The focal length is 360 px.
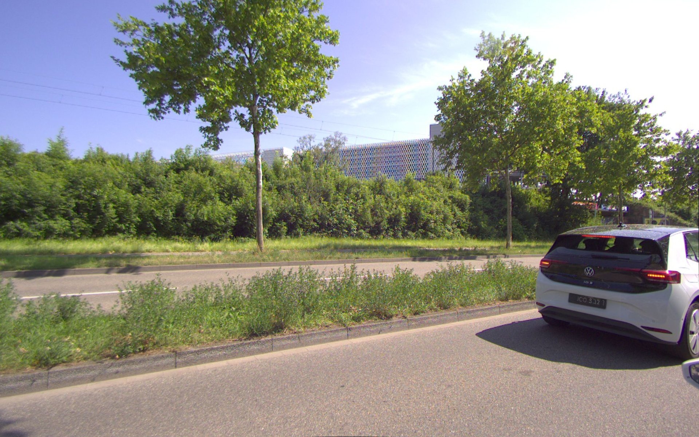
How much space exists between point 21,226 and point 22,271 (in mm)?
12381

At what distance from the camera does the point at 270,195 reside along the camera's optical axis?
29.1 metres

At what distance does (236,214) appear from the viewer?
2404 cm

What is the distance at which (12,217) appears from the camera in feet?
61.5

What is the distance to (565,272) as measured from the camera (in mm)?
4405

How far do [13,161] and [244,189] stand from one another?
13085 mm

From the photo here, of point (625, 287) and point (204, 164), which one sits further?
point (204, 164)

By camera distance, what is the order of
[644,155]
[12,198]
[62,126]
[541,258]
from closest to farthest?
1. [541,258]
2. [12,198]
3. [62,126]
4. [644,155]

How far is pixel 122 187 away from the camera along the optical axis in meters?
22.0

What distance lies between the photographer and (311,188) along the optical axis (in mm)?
29737

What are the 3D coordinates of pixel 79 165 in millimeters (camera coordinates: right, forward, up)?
(-16554, 21802, 3224)

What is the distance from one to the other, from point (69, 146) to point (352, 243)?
814 inches

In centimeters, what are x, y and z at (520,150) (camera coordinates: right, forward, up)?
(1082, 2309, 434)

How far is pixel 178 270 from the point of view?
34.0 feet

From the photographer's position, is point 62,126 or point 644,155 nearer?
point 62,126

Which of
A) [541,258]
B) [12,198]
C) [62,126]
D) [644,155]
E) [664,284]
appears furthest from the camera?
[644,155]

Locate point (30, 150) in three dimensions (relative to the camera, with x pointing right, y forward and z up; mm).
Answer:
(-22355, 24895, 4680)

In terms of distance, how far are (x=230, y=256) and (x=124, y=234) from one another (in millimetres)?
12355

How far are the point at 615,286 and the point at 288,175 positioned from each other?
29.0 meters

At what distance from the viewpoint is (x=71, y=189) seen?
787 inches

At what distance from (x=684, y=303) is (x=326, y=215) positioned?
79.5ft

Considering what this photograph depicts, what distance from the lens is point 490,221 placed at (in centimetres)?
3890

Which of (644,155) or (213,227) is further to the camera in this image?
(644,155)
